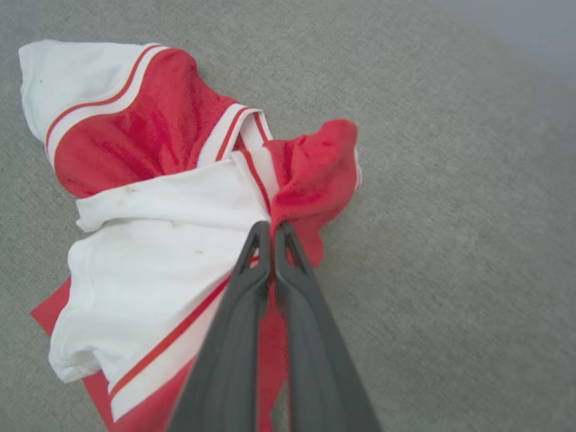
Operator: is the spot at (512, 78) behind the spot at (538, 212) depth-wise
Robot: Yes.
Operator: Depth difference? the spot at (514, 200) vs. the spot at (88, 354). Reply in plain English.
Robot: Close to 0.066 m.
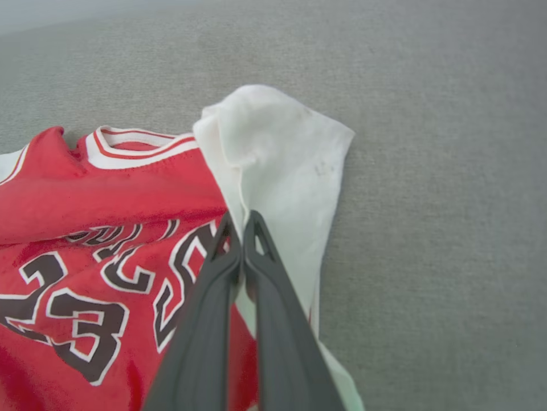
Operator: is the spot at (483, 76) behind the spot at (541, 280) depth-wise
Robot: Yes.
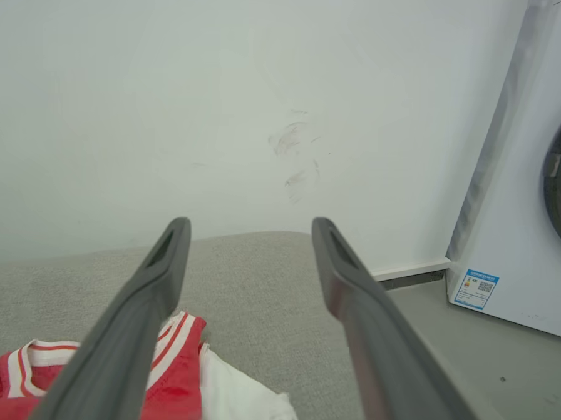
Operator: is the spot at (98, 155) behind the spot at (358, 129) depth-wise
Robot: No.
